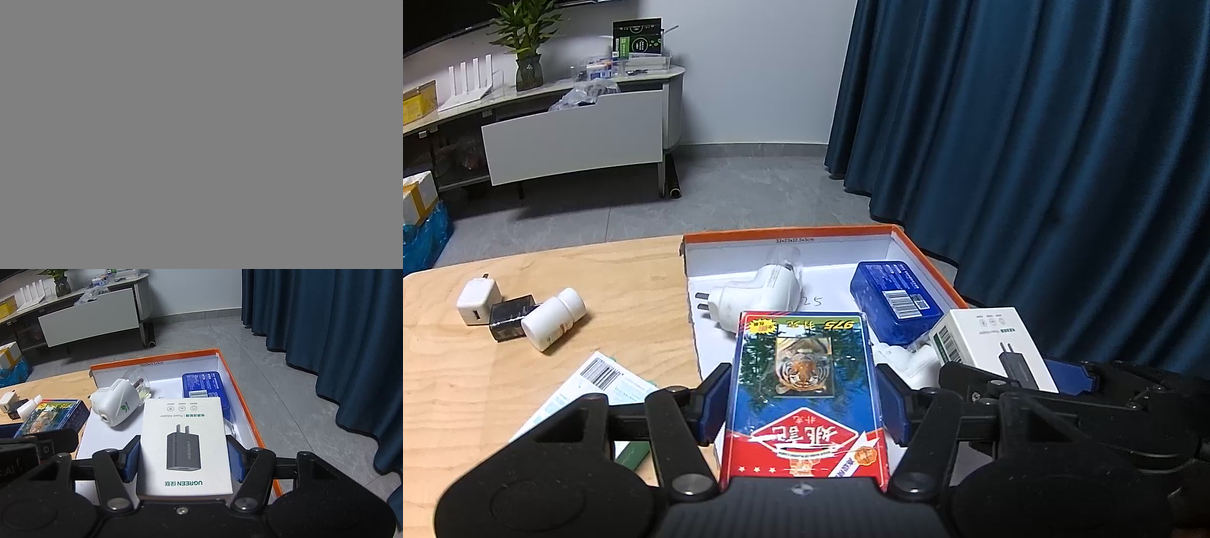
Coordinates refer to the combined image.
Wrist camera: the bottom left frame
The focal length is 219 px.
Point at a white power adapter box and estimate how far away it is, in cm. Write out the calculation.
Location: (185, 440)
Edges: (141, 448), (226, 446)
Size in pixels = sqrt((226 - 141)^2 + (448 - 446)^2) = 85 px
Physical size: about 4.9 cm
Depth = focal length * physical size / size in pixels = 219 * 4.9 / 85 = 12.6 cm
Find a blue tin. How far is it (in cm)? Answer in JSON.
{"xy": [203, 384], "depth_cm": 30.1}
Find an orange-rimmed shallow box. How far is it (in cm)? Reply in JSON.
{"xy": [242, 405], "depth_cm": 24.9}
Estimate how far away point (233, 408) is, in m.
0.281
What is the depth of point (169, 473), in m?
0.110
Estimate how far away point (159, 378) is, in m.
0.370
